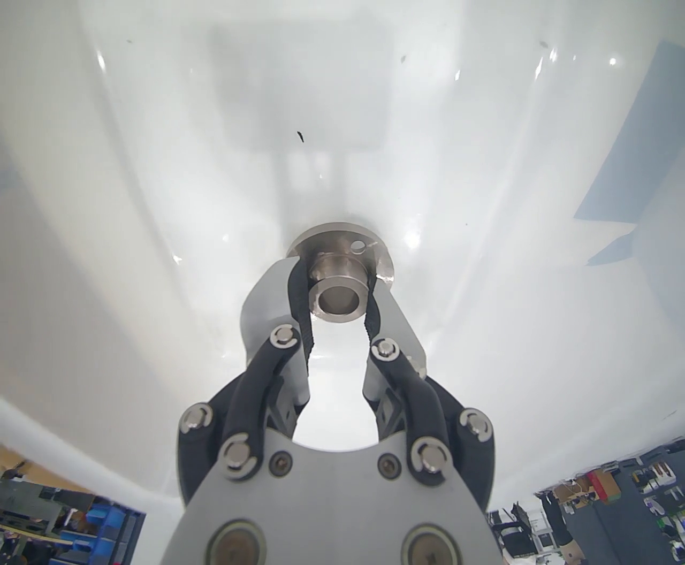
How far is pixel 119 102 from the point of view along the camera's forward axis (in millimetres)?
94

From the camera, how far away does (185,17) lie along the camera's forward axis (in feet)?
0.260

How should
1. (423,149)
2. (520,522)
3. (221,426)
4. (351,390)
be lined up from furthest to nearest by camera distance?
(520,522) → (351,390) → (423,149) → (221,426)

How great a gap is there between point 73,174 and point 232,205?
73 mm

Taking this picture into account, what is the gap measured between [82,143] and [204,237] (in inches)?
2.48

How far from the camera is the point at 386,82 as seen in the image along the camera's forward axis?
0.311 ft

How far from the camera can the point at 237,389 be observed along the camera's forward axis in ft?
0.246

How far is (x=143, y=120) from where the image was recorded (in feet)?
0.322

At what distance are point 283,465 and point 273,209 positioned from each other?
105 millimetres

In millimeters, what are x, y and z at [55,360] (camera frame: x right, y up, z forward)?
(-151, -40, 127)

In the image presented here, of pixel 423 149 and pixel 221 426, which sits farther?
pixel 423 149

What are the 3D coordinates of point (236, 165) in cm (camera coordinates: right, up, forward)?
(-4.3, 5.3, 11.2)

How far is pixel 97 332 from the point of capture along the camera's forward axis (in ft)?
0.500

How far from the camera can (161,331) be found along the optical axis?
0.578 feet

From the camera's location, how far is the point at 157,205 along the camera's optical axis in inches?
4.76

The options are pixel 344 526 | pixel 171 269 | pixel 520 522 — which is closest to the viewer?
pixel 344 526

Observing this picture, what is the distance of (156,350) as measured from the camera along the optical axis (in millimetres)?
188

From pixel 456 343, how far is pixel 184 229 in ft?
0.655

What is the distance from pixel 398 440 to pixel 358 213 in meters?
0.099

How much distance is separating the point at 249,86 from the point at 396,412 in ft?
0.416

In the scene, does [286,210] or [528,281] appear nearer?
[286,210]

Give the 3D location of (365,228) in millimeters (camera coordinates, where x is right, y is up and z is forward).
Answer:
(17, 30, 132)
